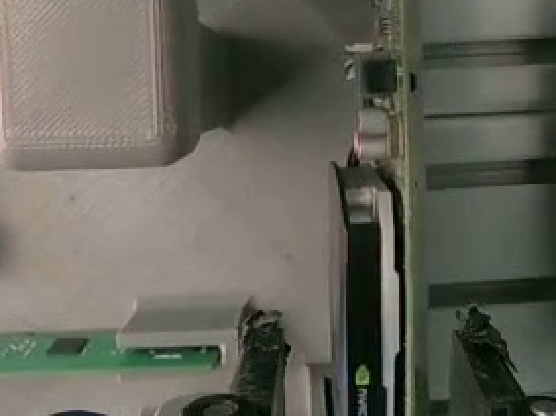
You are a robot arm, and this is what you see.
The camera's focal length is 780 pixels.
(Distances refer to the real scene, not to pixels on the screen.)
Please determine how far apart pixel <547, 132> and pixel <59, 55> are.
It's about 7.3 inches.

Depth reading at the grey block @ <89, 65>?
4.2 inches.

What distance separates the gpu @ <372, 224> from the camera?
The gpu @ <372, 224> sits about 6.8 inches away.

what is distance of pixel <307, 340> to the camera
Depth: 10.1 inches.

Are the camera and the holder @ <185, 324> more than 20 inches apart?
No

